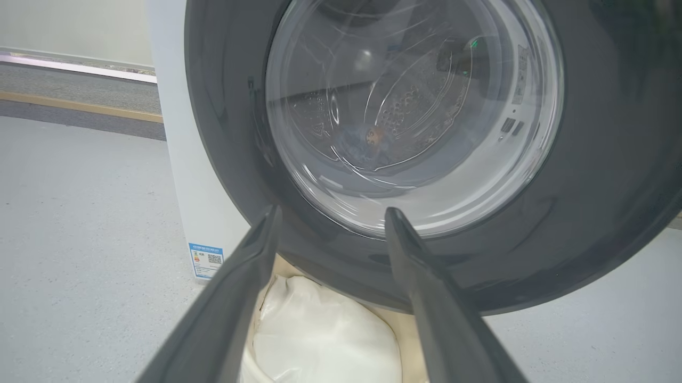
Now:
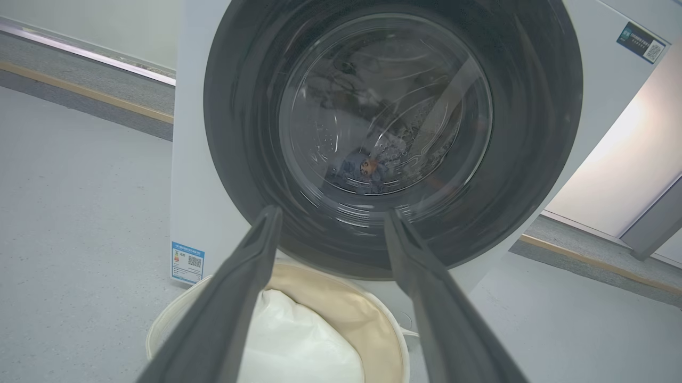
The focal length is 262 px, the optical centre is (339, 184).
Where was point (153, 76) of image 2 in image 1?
[143, 79]
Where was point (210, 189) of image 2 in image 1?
[214, 185]
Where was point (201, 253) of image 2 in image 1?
[219, 250]
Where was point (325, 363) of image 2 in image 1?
[358, 340]
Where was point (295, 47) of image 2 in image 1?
[274, 15]
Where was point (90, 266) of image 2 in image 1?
[116, 277]
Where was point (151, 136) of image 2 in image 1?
[152, 140]
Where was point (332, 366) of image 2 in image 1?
[366, 343]
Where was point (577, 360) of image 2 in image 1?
[614, 303]
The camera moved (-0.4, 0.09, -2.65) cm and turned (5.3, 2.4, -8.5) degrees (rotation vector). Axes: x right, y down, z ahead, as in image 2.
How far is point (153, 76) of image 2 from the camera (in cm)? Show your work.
Match in image 1: (143, 79)
Lens distortion: small
Corrected for the turn = (143, 79) rotated by (-5.3, -2.4, 8.5) degrees = (149, 75)
Parallax in x = 149 - 153 = -4 px, too small to triangulate
Depth ≈ 128.1 cm
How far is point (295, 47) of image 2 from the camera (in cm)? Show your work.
Match in image 1: (274, 15)
Lens distortion: small
Corrected for the turn = (274, 15) rotated by (-5.3, -2.4, 8.5) degrees = (289, 38)
Parallax in y = 38 - 47 = -9 px, too small to triangulate
Depth ≈ 34.2 cm
